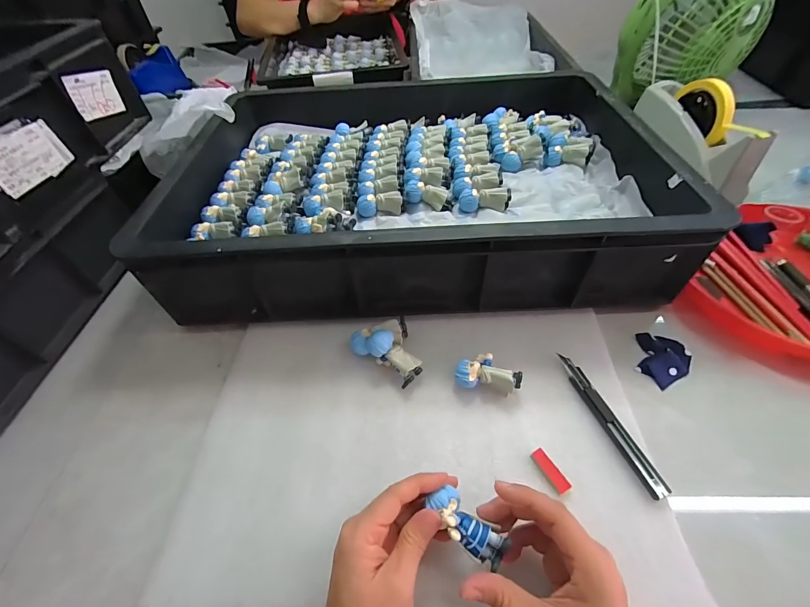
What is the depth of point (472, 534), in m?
0.23
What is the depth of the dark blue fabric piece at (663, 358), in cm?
36.9
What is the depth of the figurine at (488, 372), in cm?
35.0
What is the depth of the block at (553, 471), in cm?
30.2
